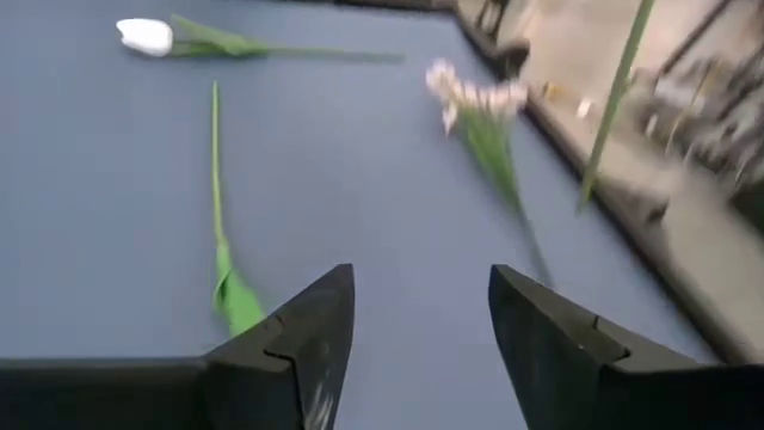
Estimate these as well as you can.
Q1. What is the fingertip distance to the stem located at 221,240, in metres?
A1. 0.221 metres

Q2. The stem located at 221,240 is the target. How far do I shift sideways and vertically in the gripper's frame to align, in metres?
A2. left 0.134 metres / down 0.061 metres

